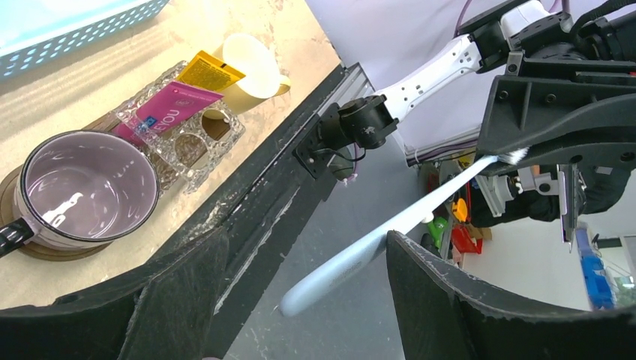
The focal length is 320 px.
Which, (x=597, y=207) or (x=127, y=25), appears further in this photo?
(x=597, y=207)

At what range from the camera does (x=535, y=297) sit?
7.774 feet

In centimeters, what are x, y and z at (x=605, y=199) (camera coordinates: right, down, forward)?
(113.0, 7.3, 127.5)

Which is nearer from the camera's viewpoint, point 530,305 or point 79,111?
point 530,305

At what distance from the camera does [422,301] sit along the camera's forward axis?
93 mm

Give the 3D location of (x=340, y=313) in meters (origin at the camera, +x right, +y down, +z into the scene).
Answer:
(0.031, 0.231, 0.564)

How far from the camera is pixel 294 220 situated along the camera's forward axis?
0.538m

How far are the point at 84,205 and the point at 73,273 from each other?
0.069m

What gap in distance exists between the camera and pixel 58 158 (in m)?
0.265

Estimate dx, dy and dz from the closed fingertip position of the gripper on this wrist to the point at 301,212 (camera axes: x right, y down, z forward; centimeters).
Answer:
(-2.9, 2.9, 40.4)

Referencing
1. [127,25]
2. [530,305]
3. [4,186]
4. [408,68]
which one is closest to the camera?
[530,305]

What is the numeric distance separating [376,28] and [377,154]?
0.298 meters

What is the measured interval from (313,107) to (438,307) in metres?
0.616

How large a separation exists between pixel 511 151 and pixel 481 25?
1.440ft

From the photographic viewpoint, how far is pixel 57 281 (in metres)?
0.301

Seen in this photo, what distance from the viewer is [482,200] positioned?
145.1 centimetres

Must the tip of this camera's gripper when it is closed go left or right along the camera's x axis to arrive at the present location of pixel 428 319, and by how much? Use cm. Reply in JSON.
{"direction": "right", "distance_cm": 3.6}

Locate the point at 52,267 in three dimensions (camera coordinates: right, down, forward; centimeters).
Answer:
(-25.3, 8.1, 30.0)

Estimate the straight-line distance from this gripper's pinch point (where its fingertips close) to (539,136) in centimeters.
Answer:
16.0

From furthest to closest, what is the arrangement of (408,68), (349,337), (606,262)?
(606,262) > (408,68) > (349,337)

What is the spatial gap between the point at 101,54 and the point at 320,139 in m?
0.364

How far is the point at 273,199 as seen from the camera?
520 mm

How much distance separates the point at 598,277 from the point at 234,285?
281.8 centimetres

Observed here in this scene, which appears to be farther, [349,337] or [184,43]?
[349,337]

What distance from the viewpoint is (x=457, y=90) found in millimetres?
774

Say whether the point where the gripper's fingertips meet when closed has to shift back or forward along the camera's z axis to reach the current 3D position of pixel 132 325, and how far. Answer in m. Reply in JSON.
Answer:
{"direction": "back", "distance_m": 0.076}

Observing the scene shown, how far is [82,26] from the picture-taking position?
0.293m
